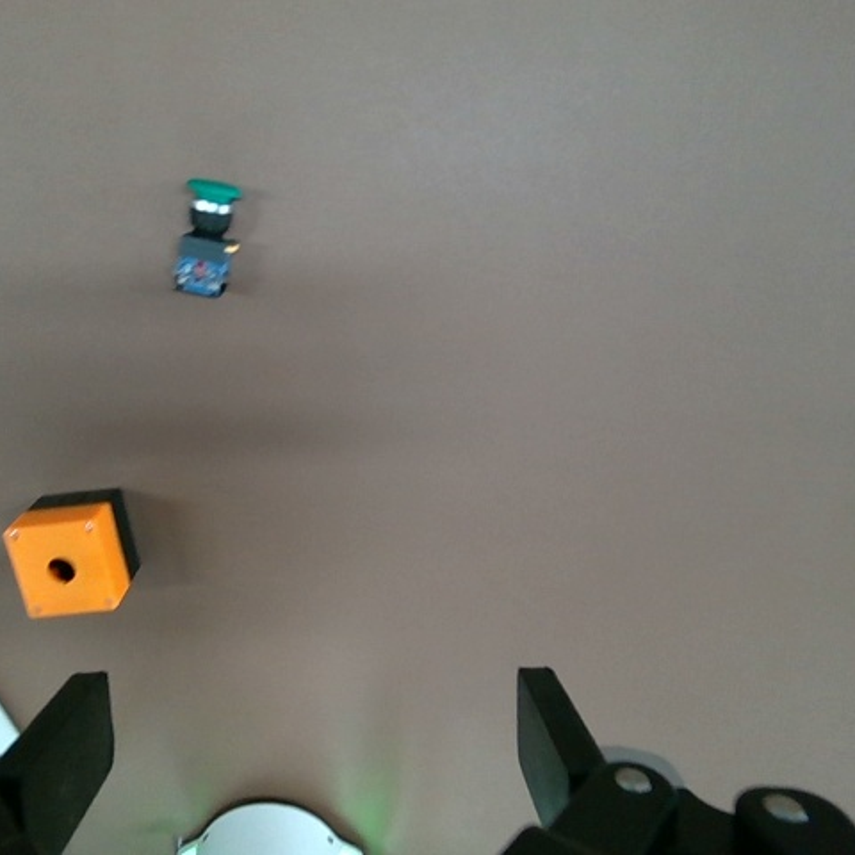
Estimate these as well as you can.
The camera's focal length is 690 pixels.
Quick one: is the orange box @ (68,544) leftward of the tool tip? Return a boolean.
True
tcp to the orange box along the approach axis, how far
35 centimetres.
